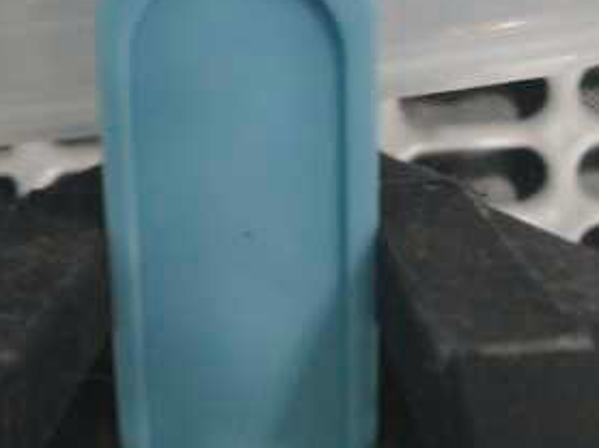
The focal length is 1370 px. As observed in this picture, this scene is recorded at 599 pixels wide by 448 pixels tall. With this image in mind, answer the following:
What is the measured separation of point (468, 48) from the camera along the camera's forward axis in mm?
132

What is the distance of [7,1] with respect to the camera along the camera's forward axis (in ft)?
0.425

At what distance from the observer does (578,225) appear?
0.226 metres

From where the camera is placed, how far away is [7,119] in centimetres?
13.6

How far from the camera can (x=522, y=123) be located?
8.65 inches

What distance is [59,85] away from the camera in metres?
0.134
